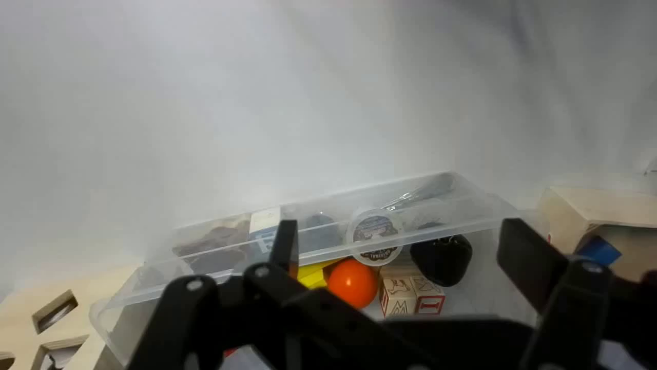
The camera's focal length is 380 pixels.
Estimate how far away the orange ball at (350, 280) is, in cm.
38.8
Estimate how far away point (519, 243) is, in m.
0.143
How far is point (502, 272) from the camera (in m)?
0.443
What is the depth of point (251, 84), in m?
0.306
